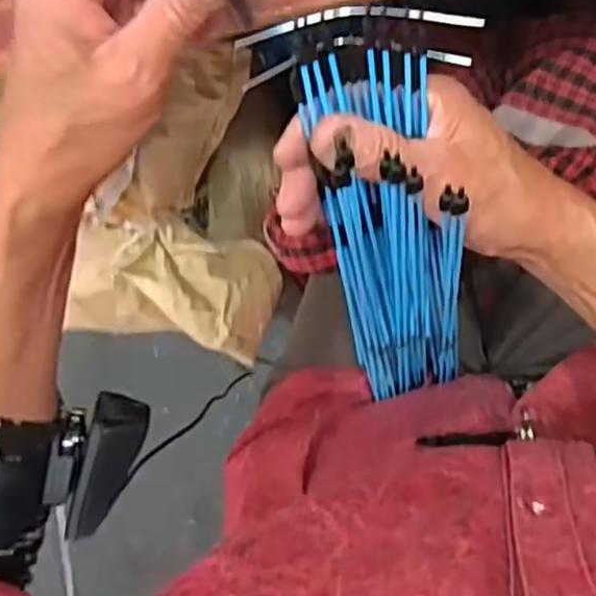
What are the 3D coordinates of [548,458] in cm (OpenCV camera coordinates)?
(12.0, 7.4, 34.2)

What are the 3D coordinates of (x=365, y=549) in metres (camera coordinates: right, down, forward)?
(0.026, 0.089, 0.277)

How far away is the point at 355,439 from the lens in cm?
48.3

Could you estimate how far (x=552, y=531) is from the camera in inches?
11.23

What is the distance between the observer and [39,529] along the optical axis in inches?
15.03

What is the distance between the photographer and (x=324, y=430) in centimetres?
51.1

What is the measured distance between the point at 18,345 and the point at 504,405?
0.916 feet

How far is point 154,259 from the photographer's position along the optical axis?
2.876 ft

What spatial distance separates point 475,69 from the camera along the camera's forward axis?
0.588 meters

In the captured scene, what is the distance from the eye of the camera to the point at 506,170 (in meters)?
0.302

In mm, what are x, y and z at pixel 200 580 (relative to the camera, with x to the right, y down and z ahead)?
(-30, 91, 259)

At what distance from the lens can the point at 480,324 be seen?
0.616 meters

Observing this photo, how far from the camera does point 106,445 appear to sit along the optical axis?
38.1cm
